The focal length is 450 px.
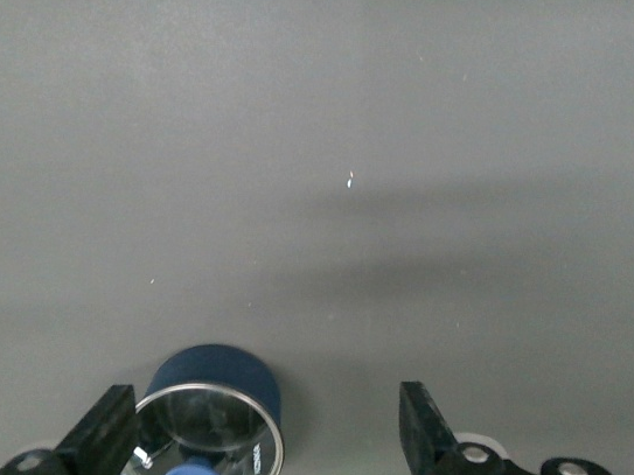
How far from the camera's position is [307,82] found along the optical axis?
1.442ft

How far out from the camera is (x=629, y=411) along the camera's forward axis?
1.887 ft

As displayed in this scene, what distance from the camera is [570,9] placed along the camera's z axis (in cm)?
43.3

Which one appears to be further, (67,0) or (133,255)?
(133,255)

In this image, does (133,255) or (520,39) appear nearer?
(520,39)

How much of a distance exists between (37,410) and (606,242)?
0.69 metres

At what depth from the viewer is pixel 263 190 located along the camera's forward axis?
46.9cm

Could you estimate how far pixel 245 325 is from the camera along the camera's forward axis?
0.51 meters

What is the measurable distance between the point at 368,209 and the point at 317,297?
11.3 centimetres

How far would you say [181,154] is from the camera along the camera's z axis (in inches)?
17.83

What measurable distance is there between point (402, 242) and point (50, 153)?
376 millimetres

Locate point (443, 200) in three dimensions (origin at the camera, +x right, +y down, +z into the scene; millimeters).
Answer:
(132, -39, 482)

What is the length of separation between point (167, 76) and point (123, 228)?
164mm

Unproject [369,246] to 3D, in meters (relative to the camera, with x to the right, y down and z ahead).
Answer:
(0.056, 0.010, 0.493)

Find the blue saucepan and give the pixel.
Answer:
(213, 423)

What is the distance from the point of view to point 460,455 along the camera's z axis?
0.11m

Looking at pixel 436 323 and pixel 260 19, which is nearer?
pixel 260 19

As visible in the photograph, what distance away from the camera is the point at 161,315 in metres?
0.50
